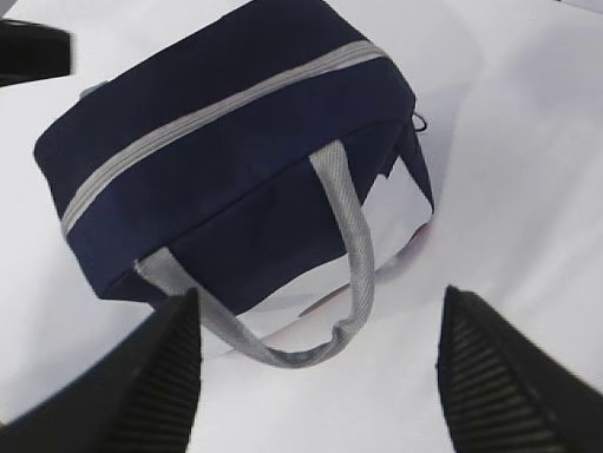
> What's the distance to pixel (319,405) from the camera position? Give it in inches. Roughly is fine. Format: JSON
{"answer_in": 19}
> the depth at pixel (384,214)? Give it in inches. Roughly is fine. Format: JSON
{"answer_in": 17}
> Estimate depth: pixel (503,350). Give it in inches. Roughly is fine. Format: JSON
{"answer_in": 4}
> Which has the larger distance to the camera, pixel (513,281) or pixel (188,407)? Format: JSON
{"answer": "pixel (513,281)"}
> How far does the bag @ (227,137) lie from the point of view of this shot? Give it in inches. Roughly is fine. Format: JSON
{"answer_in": 13}
> How far into the scene is pixel (471,283), counting from the camera? Give it in inches. Roughly is fine. Format: JSON
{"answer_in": 19}
> Is pixel (113,365) more distant from the camera than 8.5 inches? Format: JSON
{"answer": false}
> The bag @ (227,137) and pixel (188,407): distance? Give it in inches. Roughly is fine. Format: JSON
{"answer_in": 9}
